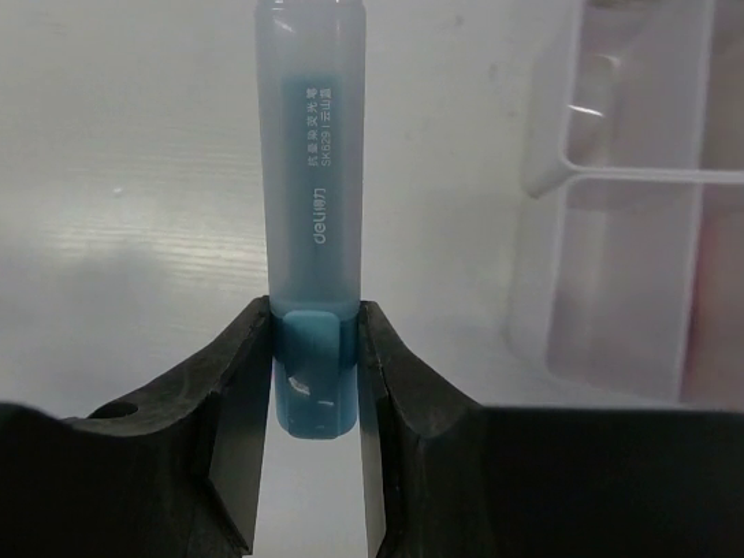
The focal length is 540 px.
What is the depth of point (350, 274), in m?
0.129
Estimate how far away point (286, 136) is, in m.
0.114
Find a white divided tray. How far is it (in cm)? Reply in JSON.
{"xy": [635, 297], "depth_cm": 23.8}
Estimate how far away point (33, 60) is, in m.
0.342
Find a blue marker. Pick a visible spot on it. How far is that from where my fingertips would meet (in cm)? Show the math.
Where the fingertips would meet: at (315, 314), depth ~ 14.9 cm
Blue marker: at (311, 23), depth ~ 10.5 cm
Forward = object depth - fingertip depth = 10.5 - 14.9 = -4.4 cm
Right of the fingertips ~ 0.1 cm
Down from the fingertips ~ -6.3 cm
Distance = sqrt(forward**2 + right**2 + down**2) = sqrt((-4.4)**2 + 0.1**2 + (-6.3)**2) = 7.7 cm
